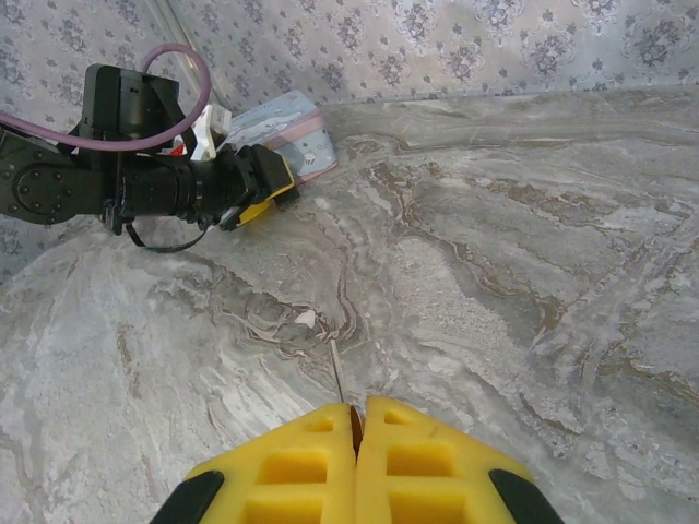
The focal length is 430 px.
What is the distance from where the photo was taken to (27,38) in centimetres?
64.8

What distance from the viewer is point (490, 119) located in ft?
1.76

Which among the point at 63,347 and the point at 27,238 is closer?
the point at 63,347

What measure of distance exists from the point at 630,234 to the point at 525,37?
332mm

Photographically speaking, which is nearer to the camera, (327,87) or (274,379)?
(274,379)

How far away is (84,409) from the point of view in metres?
0.39

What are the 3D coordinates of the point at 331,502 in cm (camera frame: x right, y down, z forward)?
(-0.3, 3.2, 5.6)

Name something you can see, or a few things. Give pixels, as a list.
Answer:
- key (336, 377)

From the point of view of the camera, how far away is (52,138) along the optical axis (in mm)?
308

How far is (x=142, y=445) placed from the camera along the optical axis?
338 mm

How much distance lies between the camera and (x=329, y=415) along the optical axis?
83 mm

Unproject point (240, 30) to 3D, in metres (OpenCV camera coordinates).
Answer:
(-0.199, -0.421, 0.766)

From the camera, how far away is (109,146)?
319mm

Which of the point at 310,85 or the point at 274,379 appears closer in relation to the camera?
the point at 274,379

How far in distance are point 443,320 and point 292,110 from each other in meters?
0.34

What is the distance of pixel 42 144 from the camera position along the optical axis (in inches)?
12.30

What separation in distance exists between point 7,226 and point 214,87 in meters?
0.47

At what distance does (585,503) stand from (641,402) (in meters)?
0.07
